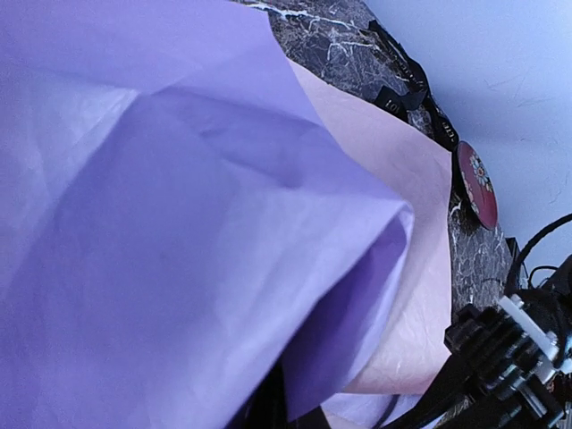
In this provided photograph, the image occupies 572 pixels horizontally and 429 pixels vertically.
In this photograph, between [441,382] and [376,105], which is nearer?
[441,382]

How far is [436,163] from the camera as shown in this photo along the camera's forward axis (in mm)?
360

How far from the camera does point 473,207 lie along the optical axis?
1.345ft

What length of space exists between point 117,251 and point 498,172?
0.698 metres

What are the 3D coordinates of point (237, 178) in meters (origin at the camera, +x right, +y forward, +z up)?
(-0.010, 0.072, 0.009)

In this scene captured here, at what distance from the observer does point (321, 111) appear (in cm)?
28.2

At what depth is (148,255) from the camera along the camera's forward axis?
62 mm

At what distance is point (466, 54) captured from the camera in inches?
18.24

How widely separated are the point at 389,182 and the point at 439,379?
0.687 feet

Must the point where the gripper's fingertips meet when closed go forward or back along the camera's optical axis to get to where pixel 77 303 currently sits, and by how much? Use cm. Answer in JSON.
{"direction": "back", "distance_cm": 3.7}

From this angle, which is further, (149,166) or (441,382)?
(441,382)

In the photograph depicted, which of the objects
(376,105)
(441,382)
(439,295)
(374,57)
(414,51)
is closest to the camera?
(441,382)

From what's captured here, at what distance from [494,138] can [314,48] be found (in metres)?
0.447

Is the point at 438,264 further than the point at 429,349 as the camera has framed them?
Yes

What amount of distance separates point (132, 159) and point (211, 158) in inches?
0.82

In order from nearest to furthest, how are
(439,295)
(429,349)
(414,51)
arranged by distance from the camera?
(429,349)
(439,295)
(414,51)

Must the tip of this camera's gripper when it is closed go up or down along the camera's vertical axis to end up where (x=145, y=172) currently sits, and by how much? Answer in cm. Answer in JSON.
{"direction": "up", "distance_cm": 6.5}

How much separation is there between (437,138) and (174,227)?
471 millimetres

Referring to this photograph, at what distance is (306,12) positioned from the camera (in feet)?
1.111

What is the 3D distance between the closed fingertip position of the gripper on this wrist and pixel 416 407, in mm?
117

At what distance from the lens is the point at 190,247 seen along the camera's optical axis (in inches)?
2.51

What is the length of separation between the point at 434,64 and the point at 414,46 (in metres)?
0.057

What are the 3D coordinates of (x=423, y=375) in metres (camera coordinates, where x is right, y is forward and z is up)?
(0.149, 0.261, -0.164)

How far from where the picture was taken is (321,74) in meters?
0.307

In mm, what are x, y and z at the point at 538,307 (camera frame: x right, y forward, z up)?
(177, 149, -63)

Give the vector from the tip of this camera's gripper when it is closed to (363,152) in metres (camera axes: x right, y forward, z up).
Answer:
(0.084, 0.206, 0.118)

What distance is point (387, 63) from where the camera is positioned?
41.5 centimetres
